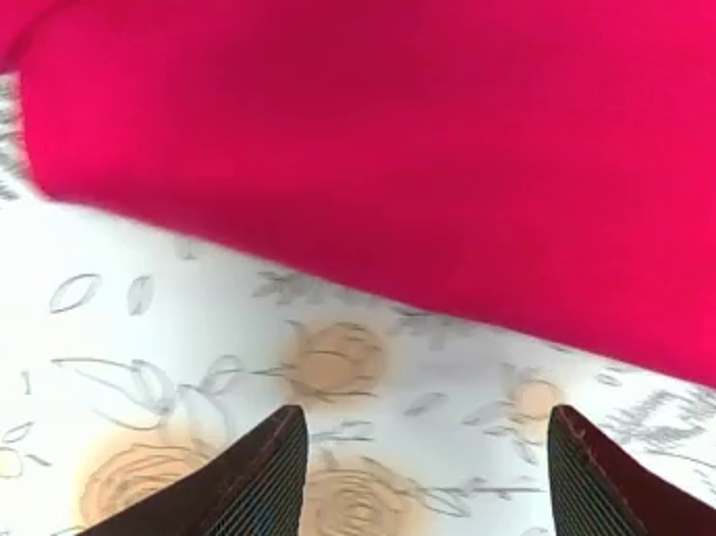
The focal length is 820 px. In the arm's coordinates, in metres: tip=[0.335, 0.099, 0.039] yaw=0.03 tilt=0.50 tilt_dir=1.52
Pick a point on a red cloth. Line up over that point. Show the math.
Red cloth: at (683, 92)
Where the gripper would land: (421, 360)
Offset right in the picture ≈ 0.051 m
Offset up in the picture ≈ 0.056 m
Picture right, in the arm's axes = (cos(yaw), sin(yaw)) = (cos(0.03), sin(0.03)) = (1.000, 0.030)
Picture up, in the arm's axes = (-sin(yaw), cos(yaw)) = (-0.030, 1.000)
Move = offset right × picture right + offset up × picture up = 0.051 × (1.000, 0.030) + 0.056 × (-0.030, 1.000) = (0.049, 0.058) m
Goal = tip + move = (0.335, 0.099) + (0.049, 0.058) = (0.384, 0.157) m
Distance to move = √(0.049² + 0.058²) = 0.076 m
Lined up already (within 0.02 m)? 0.076 ≥ 0.02, so no
